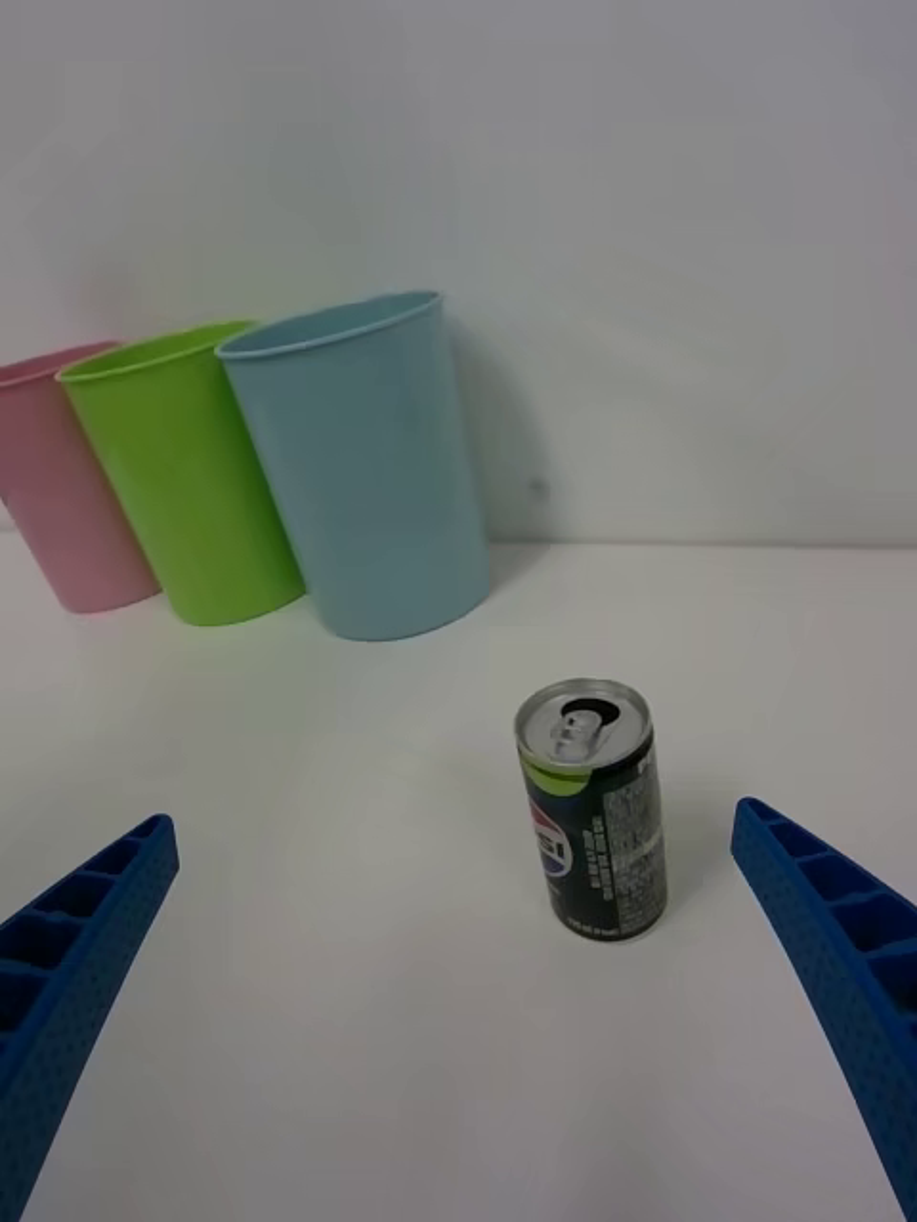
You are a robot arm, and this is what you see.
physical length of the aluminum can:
11.0 cm.
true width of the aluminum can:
4.9 cm.
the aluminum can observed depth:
27.5 cm.
